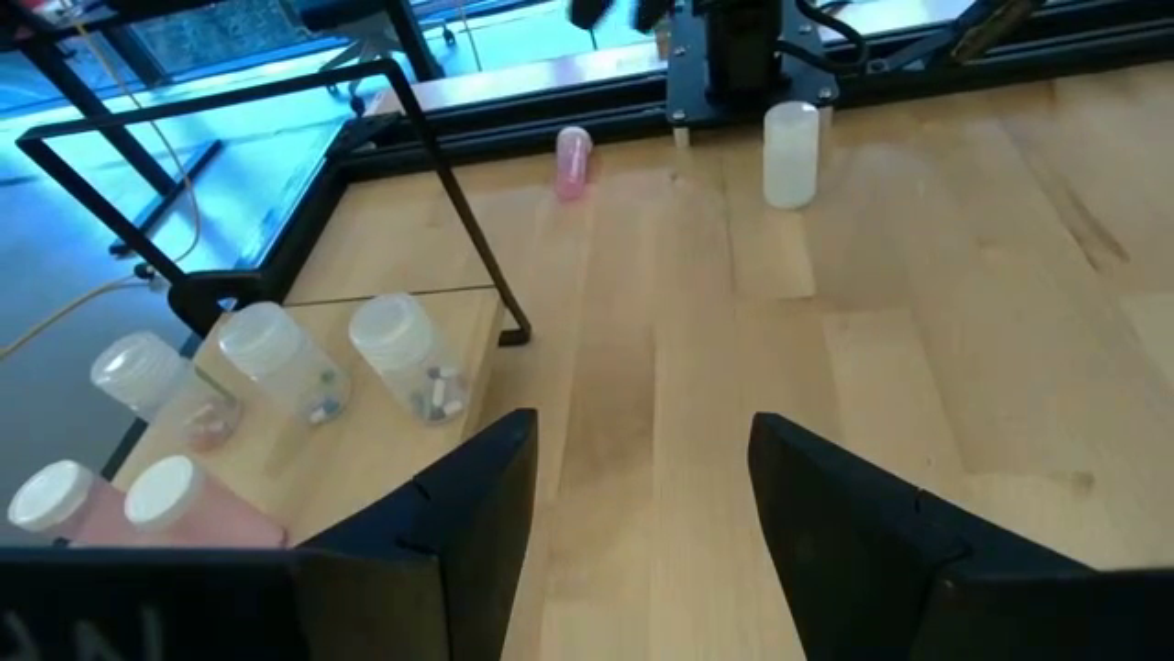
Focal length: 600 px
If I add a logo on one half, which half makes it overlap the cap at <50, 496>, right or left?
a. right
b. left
b
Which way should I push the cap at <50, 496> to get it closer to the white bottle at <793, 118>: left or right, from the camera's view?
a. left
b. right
b
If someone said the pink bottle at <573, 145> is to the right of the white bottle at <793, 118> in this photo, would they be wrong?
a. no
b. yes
b
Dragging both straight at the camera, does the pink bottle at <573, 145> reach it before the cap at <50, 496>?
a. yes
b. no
b
